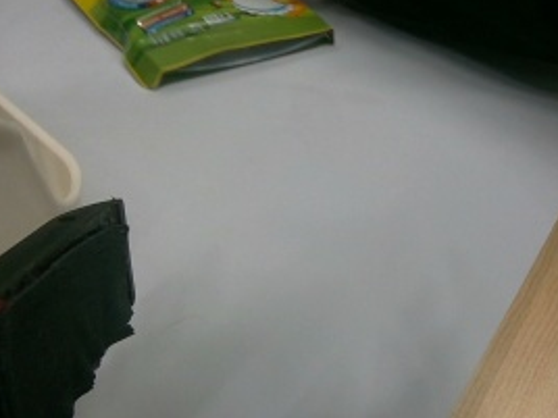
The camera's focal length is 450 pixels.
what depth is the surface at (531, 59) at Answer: I'd estimate 0.32 m.
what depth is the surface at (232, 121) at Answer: I'd estimate 0.25 m.
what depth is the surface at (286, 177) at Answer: I'd estimate 0.22 m.
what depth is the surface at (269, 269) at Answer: I'd estimate 0.18 m.
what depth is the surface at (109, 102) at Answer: I'd estimate 0.25 m.
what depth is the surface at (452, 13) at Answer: I'd estimate 0.30 m.
